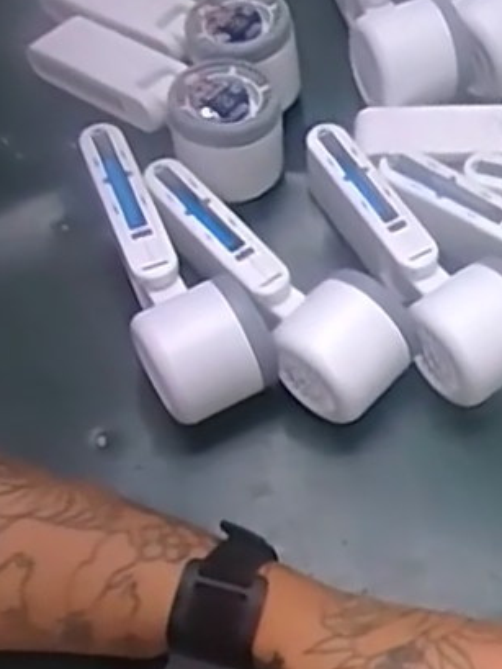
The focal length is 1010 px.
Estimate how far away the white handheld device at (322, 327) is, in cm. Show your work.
Edges: (145, 177), (413, 356)
Physical size ~ 16.3 cm
Size in pixels = sqrt((413 - 145)**2 + (356 - 177)**2) = 322 px
Depth = focal length * physical size / size in pixels = 1010 * 16.3 / 322 = 51.1 cm
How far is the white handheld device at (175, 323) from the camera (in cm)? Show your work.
Edges: (114, 125), (196, 424)
Physical size ~ 15.9 cm
Size in pixels = sqrt((196 - 114)**2 + (424 - 125)**2) = 310 px
Depth = focal length * physical size / size in pixels = 1010 * 15.9 / 310 = 51.8 cm
